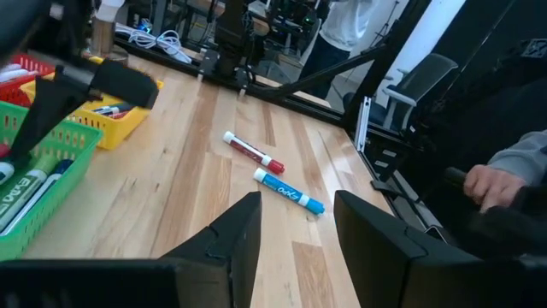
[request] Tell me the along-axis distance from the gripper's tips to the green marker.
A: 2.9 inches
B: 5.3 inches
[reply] B
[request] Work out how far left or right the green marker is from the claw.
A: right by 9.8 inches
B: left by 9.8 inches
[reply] B
